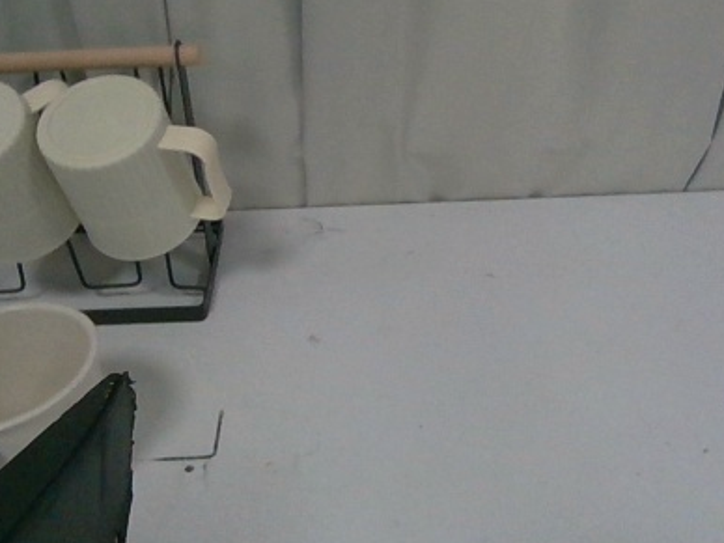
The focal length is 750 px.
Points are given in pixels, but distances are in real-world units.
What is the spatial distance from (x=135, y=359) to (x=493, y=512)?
0.810 feet

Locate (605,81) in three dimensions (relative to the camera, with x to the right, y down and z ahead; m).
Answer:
(0.189, -0.148, 0.570)

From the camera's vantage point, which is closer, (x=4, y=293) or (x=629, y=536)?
(x=629, y=536)

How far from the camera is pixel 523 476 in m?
0.414

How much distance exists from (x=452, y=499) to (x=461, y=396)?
76mm

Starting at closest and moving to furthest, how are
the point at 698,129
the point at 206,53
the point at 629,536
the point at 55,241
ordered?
the point at 629,536 → the point at 55,241 → the point at 206,53 → the point at 698,129

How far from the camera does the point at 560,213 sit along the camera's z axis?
2.097 ft

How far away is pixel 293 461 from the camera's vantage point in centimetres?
42.4

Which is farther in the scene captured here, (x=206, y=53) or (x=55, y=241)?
(x=206, y=53)

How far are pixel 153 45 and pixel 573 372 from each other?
0.366m

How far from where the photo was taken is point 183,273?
0.557m

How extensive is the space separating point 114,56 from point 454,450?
0.326 metres

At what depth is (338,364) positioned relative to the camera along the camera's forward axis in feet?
1.598

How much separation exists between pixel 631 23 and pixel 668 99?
0.080m

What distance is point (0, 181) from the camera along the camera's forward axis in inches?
16.61

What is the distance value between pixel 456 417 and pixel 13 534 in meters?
0.393

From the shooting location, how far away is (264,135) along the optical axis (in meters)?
0.586

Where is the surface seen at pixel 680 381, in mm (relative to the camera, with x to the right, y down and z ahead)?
(199, 68, 474)

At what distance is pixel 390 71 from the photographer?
0.551 metres

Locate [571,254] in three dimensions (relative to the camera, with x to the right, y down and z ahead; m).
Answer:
(0.165, -0.014, 0.589)

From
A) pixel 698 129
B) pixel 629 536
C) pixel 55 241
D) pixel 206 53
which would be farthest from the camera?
pixel 698 129

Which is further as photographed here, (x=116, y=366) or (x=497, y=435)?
(x=116, y=366)

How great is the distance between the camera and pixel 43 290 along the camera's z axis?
541 mm
